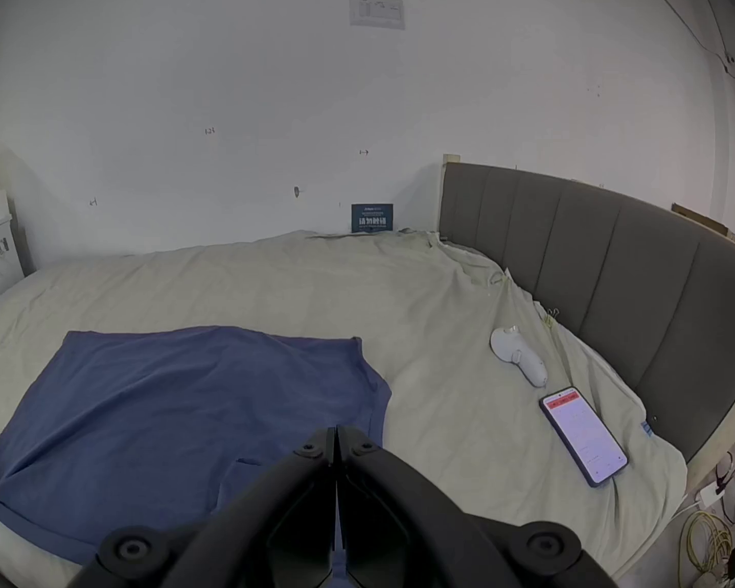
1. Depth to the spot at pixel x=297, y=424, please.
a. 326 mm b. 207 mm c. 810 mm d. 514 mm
a. 326 mm
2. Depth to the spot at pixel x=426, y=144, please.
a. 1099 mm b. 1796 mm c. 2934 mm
a. 1099 mm
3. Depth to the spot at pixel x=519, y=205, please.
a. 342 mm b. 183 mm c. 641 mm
c. 641 mm
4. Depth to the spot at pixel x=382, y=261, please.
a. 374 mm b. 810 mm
b. 810 mm
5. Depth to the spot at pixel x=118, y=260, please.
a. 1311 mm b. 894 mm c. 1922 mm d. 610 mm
b. 894 mm
